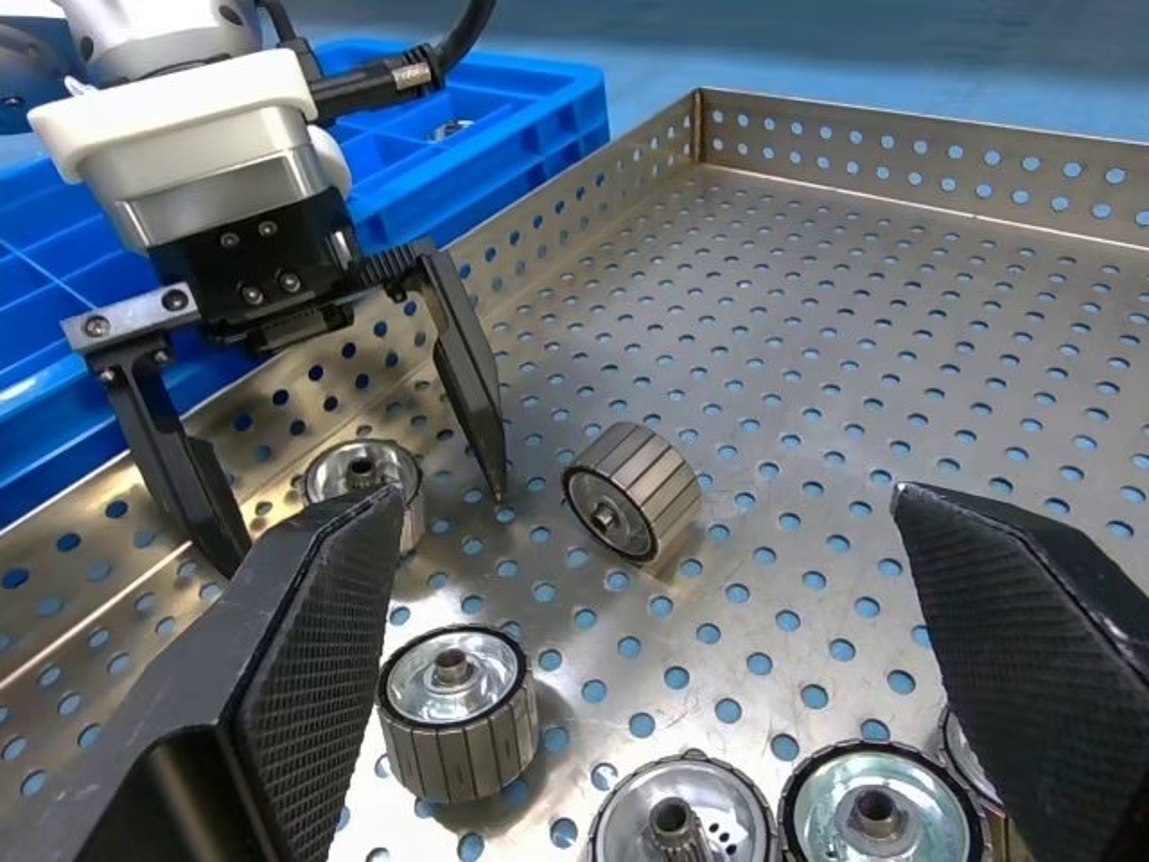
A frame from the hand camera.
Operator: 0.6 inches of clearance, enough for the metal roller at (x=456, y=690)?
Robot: No
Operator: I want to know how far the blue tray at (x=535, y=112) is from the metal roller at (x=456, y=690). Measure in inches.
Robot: 11.0 inches
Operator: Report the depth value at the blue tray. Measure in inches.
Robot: 13.3 inches
